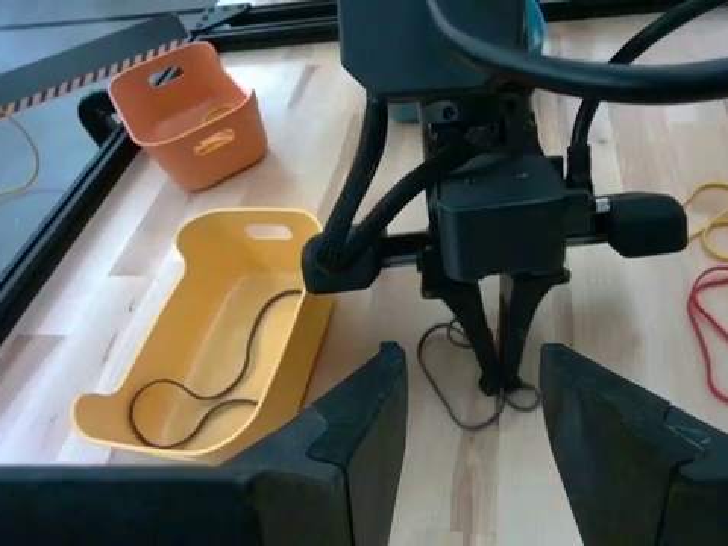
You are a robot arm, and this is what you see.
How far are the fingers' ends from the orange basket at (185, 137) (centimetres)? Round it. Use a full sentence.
The gap between the jaw tips and the orange basket at (185, 137) is about 36 cm.

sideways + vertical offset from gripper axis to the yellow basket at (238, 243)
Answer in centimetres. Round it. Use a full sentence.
Aligning the claw with the yellow basket at (238, 243) in gripper coordinates takes 14 cm to the left and 4 cm down.

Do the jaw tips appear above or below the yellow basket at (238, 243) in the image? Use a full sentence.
The jaw tips appear below the yellow basket at (238, 243) in the image.

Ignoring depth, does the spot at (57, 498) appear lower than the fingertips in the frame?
Yes.

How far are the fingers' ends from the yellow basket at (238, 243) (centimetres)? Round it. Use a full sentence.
The gap between the jaw tips and the yellow basket at (238, 243) is about 27 cm.

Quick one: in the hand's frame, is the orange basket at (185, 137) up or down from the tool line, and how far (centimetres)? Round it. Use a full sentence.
In gripper coordinates, the vertical correction needed to align with the orange basket at (185, 137) is 3 cm up.

